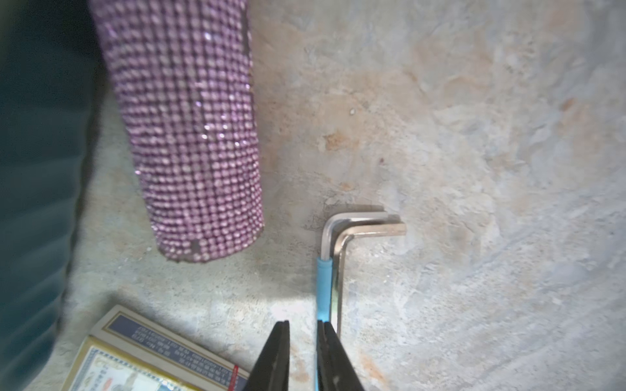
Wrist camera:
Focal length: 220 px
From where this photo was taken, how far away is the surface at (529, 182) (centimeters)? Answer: 9.4 cm
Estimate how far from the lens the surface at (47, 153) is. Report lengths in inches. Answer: 2.6 in
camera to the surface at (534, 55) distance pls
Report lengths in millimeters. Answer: 80 mm
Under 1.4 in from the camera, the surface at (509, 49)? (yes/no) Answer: no
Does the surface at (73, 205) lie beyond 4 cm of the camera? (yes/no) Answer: yes
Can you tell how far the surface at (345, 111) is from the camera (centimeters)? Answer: 8.4 cm
